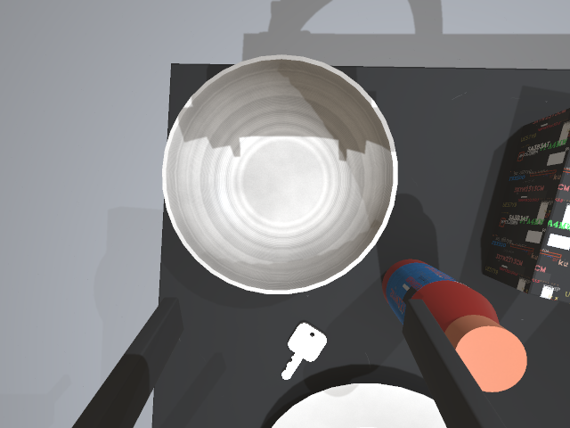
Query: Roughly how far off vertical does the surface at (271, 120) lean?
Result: 58°
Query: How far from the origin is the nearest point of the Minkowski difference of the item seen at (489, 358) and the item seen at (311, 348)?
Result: 0.060 m
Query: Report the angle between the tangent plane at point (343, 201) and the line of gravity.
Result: 57°
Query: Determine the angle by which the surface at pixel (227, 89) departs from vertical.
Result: 27°
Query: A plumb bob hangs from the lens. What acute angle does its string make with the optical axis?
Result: 7°
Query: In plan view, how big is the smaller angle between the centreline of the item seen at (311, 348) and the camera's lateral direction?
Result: 59°
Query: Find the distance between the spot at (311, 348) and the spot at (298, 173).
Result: 0.151 m
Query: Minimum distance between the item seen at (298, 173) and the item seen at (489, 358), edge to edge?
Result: 0.032 m
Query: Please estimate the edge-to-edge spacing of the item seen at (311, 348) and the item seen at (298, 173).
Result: 0.055 m
